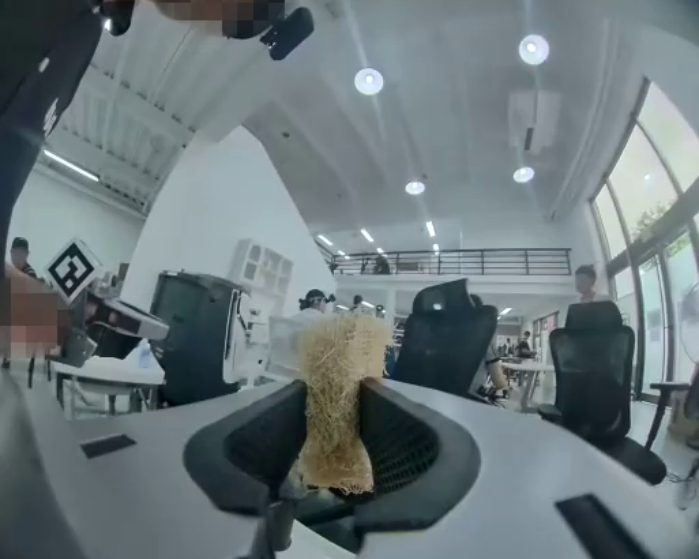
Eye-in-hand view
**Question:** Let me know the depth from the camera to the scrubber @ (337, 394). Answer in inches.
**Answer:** 3.8 inches.

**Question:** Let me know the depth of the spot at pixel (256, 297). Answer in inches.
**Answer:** 113.0 inches.

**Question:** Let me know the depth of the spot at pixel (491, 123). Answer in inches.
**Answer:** 134.8 inches.

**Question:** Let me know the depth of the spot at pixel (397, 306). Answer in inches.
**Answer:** 242.1 inches.

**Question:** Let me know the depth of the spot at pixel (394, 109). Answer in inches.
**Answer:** 153.0 inches.

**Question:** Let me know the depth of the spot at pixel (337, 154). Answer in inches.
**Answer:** 214.0 inches.

